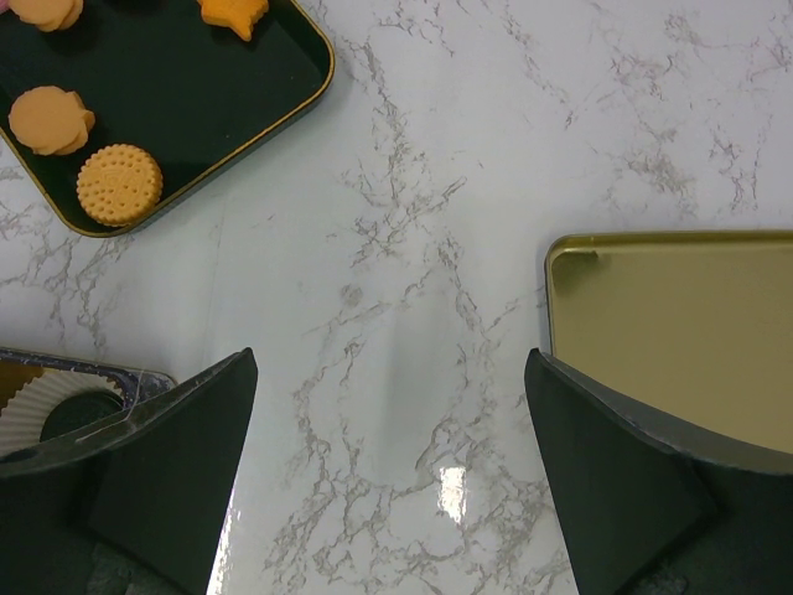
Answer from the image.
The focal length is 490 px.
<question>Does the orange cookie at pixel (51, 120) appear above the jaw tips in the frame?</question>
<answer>yes</answer>
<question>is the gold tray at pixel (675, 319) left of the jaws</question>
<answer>no</answer>
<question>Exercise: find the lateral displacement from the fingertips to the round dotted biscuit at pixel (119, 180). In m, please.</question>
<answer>0.154 m left</answer>
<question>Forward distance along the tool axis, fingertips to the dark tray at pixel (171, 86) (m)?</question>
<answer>roughly 0.215 m</answer>
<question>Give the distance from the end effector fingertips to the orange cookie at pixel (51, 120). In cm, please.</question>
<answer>roughly 26.3 cm</answer>
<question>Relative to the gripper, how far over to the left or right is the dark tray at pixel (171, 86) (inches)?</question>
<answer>5.3 in left</answer>
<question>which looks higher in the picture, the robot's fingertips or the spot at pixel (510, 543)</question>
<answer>the robot's fingertips</answer>
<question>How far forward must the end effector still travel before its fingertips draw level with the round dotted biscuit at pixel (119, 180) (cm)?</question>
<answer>roughly 15.0 cm</answer>
